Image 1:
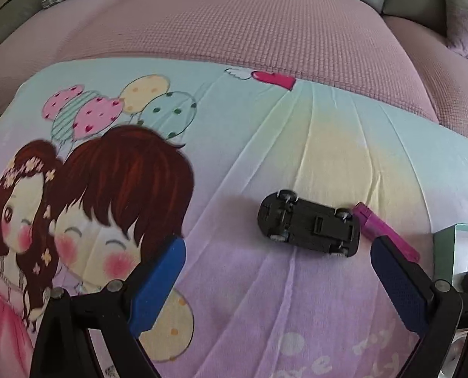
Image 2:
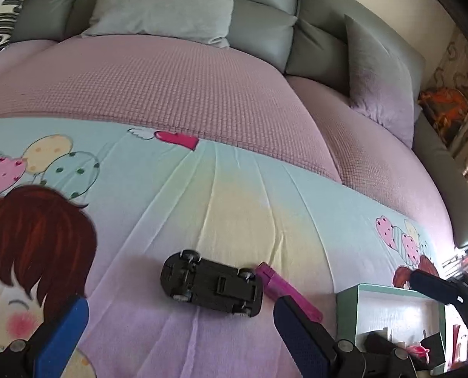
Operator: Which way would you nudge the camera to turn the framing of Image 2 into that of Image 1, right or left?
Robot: Left
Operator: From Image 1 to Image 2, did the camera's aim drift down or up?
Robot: Up
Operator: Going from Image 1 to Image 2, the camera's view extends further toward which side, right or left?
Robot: Right
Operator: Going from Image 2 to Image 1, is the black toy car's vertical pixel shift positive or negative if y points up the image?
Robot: Positive
